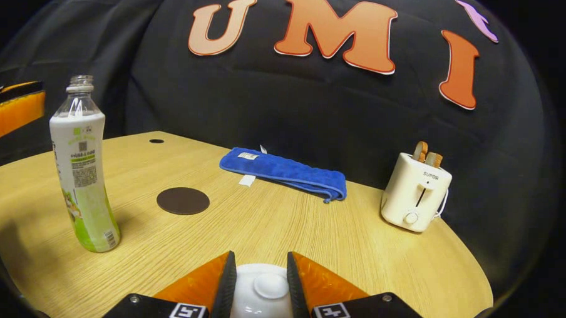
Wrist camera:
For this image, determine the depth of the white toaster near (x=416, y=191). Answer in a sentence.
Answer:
It's 31.2 cm away.
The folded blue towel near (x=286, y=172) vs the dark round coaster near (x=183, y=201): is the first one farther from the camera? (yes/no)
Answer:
Yes.
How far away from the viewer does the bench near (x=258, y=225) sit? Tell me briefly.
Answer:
Estimated at 28.1 cm.
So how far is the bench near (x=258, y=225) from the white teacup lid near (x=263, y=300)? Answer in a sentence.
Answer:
The distance is about 19.3 cm.
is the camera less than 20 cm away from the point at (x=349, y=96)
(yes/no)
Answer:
No.
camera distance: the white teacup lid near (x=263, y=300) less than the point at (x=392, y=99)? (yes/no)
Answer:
Yes.
